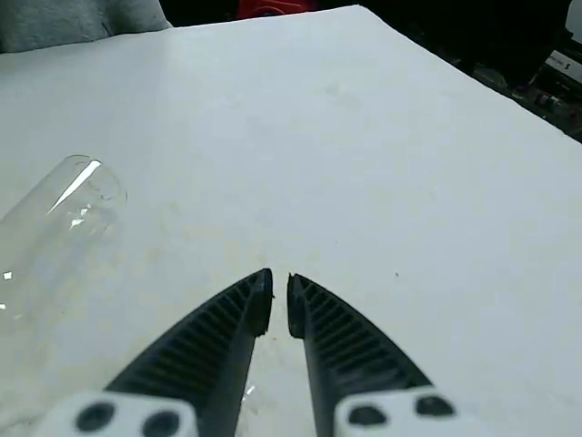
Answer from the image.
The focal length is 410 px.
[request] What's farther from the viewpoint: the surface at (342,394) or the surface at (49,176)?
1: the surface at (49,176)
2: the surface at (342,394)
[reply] 1
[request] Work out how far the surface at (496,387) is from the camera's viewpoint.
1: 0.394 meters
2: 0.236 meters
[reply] 2
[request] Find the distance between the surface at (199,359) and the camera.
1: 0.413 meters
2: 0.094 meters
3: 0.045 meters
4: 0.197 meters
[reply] 2
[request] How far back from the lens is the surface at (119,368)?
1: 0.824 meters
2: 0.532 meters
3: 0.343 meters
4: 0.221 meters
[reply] 4
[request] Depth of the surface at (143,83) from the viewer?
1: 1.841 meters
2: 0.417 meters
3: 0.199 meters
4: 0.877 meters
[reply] 2
